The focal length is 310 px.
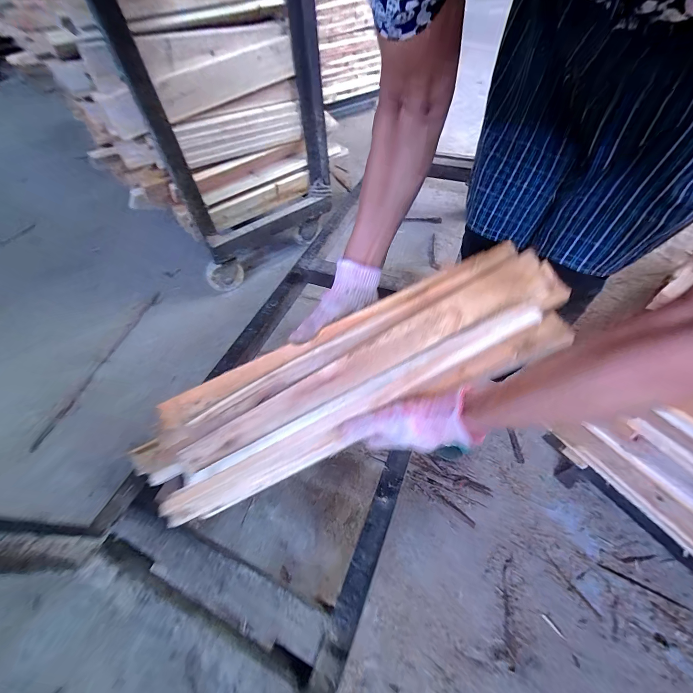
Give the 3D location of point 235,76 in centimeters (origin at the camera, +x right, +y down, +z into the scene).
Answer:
(-26.1, -63.5, 71.8)

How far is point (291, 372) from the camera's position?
0.415 meters

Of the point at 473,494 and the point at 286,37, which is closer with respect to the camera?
the point at 473,494

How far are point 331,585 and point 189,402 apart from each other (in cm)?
43.3

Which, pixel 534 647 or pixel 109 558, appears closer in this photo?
pixel 109 558

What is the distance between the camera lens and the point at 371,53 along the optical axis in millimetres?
1548

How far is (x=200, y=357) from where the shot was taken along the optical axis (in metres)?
0.892

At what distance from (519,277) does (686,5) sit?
0.696ft

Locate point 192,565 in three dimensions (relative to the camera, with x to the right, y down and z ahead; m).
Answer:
(-0.223, 0.316, 0.441)

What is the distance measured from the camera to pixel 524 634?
516 mm

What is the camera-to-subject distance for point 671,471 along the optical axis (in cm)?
45.5

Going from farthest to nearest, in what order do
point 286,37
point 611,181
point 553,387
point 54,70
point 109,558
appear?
point 286,37, point 54,70, point 109,558, point 611,181, point 553,387

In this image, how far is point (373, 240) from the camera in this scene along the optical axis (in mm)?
410

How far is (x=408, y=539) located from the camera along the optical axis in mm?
609

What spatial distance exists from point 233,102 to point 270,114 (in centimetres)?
10.1

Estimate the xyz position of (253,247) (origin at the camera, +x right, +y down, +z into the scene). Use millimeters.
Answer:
(-342, -363, 1116)

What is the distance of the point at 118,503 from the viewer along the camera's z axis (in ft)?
1.599

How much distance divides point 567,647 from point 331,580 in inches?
15.82

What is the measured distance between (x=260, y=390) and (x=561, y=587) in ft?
2.123

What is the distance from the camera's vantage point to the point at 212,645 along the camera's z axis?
1.285 feet

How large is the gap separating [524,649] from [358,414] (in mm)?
529

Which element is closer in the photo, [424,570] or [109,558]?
[109,558]

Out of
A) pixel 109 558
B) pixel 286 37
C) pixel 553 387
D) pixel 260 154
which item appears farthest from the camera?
pixel 260 154
